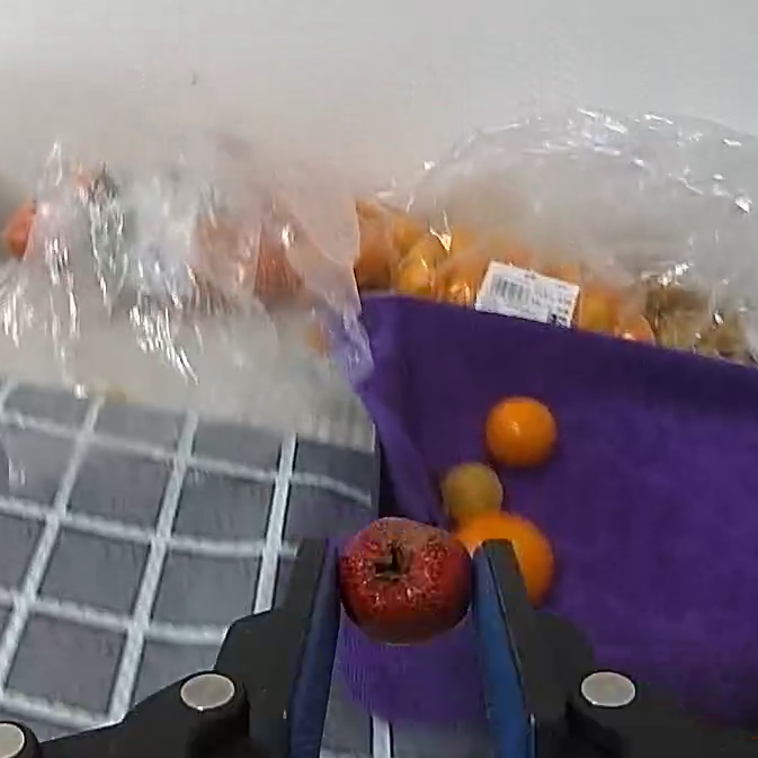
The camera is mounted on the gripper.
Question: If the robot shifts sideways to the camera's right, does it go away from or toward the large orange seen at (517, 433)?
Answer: toward

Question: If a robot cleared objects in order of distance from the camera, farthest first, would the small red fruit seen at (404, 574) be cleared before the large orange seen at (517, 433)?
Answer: no

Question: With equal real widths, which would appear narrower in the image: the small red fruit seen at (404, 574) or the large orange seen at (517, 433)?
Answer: the large orange

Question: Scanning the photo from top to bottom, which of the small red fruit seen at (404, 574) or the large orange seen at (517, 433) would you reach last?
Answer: the small red fruit

